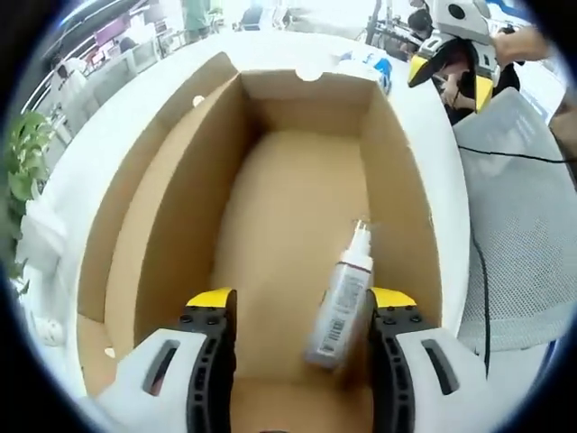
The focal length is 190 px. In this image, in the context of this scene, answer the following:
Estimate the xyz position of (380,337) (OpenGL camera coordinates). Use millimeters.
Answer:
(35, -53, -60)

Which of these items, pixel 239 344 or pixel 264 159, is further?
pixel 264 159

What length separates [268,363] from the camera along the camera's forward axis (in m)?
0.118

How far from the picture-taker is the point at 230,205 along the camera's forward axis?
0.607ft

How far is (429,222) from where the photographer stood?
8.7 centimetres

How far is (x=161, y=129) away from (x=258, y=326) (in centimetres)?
28.6

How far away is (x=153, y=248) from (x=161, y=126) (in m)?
0.229

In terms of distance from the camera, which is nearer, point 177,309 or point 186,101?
point 177,309

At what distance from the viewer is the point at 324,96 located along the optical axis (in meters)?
0.186

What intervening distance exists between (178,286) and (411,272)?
15.2 centimetres

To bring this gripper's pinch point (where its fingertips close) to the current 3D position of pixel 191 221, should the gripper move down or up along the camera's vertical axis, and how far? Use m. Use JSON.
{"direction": "up", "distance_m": 0.041}

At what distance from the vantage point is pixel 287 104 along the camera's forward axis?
0.656 feet

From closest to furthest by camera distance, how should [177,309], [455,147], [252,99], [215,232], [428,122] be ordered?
[177,309] < [215,232] < [252,99] < [455,147] < [428,122]

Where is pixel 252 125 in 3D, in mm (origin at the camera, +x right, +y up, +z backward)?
(-56, 106, -223)

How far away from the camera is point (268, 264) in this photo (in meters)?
0.159

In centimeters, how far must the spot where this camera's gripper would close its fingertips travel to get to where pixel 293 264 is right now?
3.6

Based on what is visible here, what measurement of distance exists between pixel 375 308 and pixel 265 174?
16.6cm

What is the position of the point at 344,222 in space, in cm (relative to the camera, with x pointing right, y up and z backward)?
(4.6, -1.3, -18.0)

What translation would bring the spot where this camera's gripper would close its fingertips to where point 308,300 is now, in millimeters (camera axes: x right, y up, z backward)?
(13, -26, -22)

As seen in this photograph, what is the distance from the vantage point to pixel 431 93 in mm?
375

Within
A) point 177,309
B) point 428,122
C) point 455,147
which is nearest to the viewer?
point 177,309

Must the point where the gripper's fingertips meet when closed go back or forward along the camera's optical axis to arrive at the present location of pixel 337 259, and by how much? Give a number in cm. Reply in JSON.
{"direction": "forward", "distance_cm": 3.9}

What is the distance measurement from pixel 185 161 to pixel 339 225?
0.469 feet

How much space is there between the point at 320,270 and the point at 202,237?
103 millimetres

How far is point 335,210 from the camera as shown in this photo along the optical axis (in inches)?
7.31

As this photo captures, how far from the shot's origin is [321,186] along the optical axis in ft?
0.650

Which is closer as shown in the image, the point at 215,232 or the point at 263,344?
the point at 263,344
